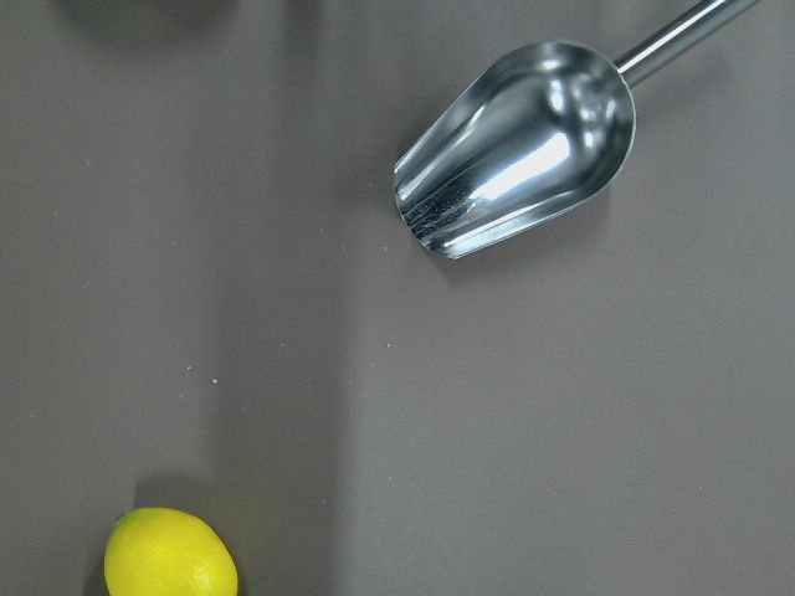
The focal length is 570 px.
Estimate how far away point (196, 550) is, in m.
0.349
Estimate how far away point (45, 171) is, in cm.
38.8
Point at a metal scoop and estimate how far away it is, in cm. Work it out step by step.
Pixel: (537, 137)
Edges: (518, 50), (625, 157)
Size in the image = √((625 - 518)² + (157 - 50)²) = 151 px
Real size ≈ 8.8 cm
Distance from the camera = focal length × real size / size in the image = 570 × 8.8 / 151 = 33.2 cm
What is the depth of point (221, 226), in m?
0.383
